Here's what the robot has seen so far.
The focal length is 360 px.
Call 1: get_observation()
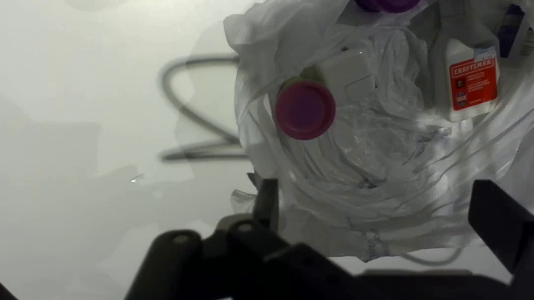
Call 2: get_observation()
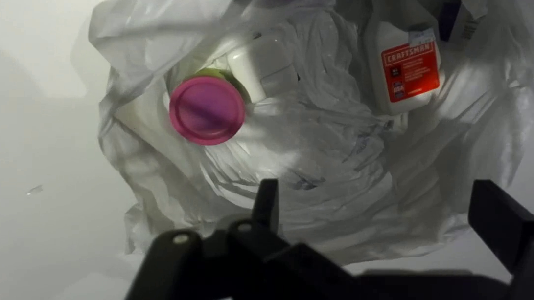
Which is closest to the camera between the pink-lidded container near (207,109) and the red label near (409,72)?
pink-lidded container
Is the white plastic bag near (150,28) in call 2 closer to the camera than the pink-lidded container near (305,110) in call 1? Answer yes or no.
yes
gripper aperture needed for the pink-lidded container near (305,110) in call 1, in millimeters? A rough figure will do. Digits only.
51
